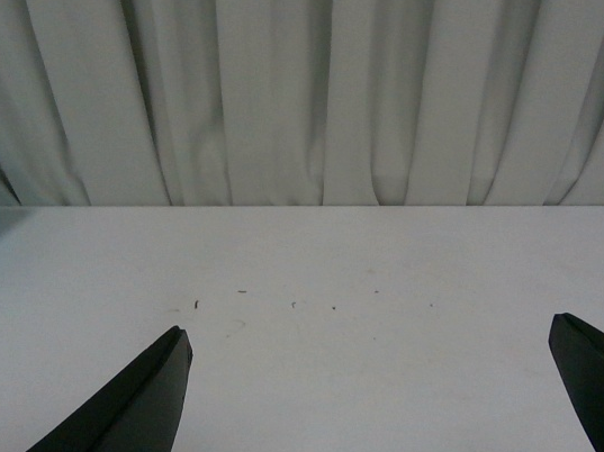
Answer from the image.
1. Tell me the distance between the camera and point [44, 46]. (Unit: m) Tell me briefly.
Somewhere near 0.542 m.
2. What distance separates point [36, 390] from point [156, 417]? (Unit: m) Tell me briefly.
Just about 0.403 m.
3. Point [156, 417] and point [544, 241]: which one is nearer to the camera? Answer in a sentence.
Point [156, 417] is closer.
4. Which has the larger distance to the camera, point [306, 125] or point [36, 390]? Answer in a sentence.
That's point [306, 125].
